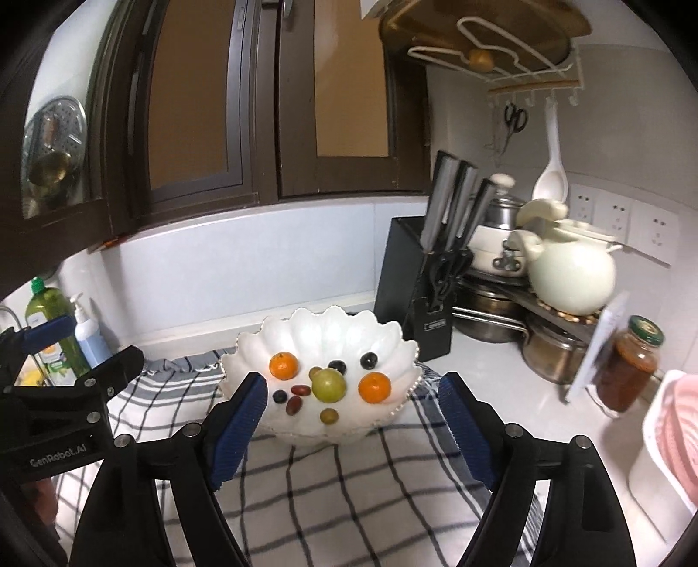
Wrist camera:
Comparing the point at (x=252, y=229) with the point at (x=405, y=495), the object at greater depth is the point at (x=252, y=229).
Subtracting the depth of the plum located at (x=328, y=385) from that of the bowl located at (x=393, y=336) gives 8 cm.
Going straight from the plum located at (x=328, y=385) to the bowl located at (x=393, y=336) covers 13 cm.
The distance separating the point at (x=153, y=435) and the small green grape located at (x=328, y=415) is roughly 27 cm.
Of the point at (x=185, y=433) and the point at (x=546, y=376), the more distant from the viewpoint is the point at (x=546, y=376).
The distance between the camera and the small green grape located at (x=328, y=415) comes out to 32 cm.
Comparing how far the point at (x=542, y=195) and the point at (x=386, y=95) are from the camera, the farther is the point at (x=386, y=95).
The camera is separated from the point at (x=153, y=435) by 27 cm.
